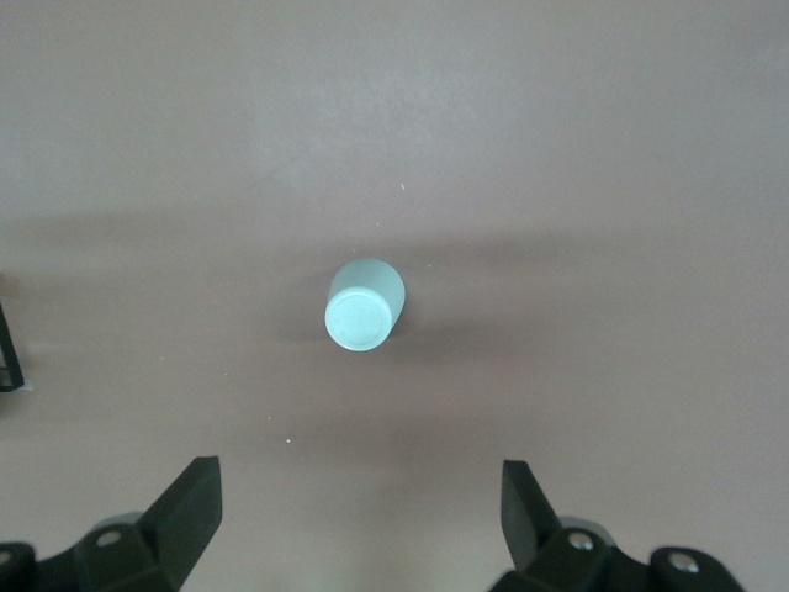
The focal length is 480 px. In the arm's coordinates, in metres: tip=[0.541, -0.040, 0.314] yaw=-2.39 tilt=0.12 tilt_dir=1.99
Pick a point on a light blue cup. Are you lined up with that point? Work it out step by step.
Light blue cup: pixel (367, 290)
Spot straight below the gripper: (394, 298)
Error right in the image ~ -0.021 m
Error up in the image ~ 0.013 m
Image right, in the arm's axes = (cos(yaw), sin(yaw)) = (cos(-2.39), sin(-2.39)) = (-0.731, -0.683)
Image up, in the arm's axes = (-sin(yaw), cos(yaw)) = (0.683, -0.731)
Move = error right * image right + error up * image up = -0.021 * (-0.731, -0.683) + 0.013 * (0.683, -0.731) = (0.024, 0.005) m
Target = tip + move = (0.541, -0.040) + (0.024, 0.005) = (0.565, -0.035) m
Distance to move = sqrt(0.024**2 + 0.005**2) = 0.025 m
Lined up (within 0.02 m)? 0.025 >= 0.02, so no
